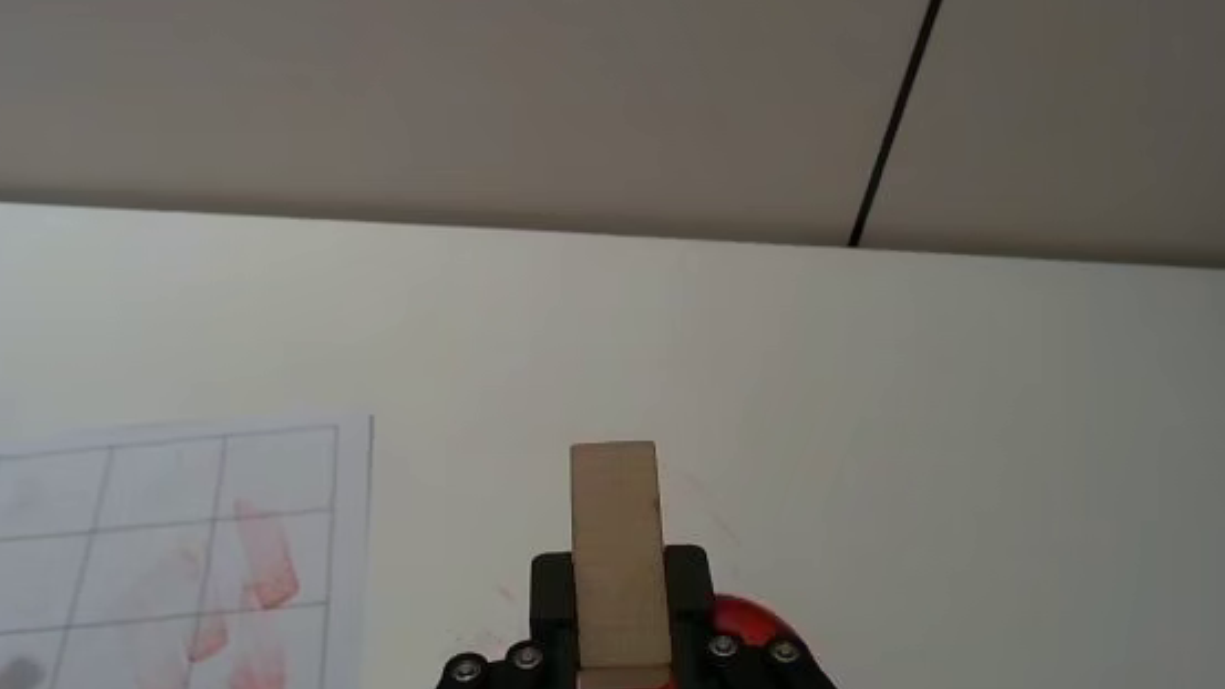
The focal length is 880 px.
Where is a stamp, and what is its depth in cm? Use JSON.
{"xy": [616, 563], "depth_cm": 17.0}
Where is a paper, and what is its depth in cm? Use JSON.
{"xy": [111, 552], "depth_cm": 29.1}
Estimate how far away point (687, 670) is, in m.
0.151
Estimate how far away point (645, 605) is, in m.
0.165
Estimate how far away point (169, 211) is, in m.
0.410
